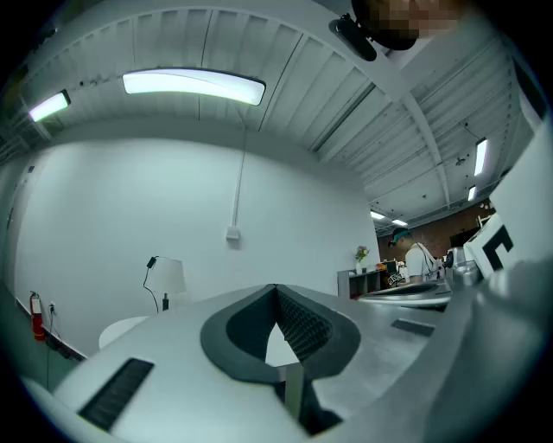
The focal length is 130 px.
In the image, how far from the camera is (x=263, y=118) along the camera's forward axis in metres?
1.235

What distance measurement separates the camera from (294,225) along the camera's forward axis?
1140mm

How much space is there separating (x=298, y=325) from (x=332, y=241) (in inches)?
51.67

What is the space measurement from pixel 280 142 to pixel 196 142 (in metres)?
0.936

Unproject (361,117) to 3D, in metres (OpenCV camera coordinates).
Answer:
(0.940, -1.153, 1.042)

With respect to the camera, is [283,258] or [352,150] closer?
[283,258]

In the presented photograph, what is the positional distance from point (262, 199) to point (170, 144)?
1.031 m

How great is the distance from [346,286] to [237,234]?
1048mm

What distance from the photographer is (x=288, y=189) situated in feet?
4.057

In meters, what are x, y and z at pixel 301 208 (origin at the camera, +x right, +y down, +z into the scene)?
(0.251, -0.128, 1.229)

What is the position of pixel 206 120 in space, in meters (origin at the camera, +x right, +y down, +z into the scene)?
(-0.776, -1.133, 1.131)

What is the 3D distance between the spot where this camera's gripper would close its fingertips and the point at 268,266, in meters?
0.881

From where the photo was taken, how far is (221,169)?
103.5 cm

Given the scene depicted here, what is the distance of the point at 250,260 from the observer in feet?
2.986

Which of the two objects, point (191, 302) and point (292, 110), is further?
point (292, 110)

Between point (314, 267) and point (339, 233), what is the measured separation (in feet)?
1.686

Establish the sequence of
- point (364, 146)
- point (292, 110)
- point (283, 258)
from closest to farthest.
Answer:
point (283, 258) → point (292, 110) → point (364, 146)

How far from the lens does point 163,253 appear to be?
0.696m

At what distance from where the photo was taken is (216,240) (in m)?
0.860

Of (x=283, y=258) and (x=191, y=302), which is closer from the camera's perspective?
(x=191, y=302)

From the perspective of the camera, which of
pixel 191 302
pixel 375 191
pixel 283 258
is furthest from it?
pixel 375 191

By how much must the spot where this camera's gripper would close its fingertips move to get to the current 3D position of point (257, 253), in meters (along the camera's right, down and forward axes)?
(-0.147, 0.175, 0.835)

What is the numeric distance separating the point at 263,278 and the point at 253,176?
2.847 ft

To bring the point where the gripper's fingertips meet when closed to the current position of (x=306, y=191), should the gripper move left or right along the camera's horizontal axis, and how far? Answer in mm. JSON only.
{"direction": "right", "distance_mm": 312}

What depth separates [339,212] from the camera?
143.5 cm

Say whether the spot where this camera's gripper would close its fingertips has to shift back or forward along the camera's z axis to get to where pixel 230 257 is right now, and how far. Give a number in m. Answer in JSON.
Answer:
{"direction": "forward", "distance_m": 0.753}

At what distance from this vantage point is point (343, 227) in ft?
4.552
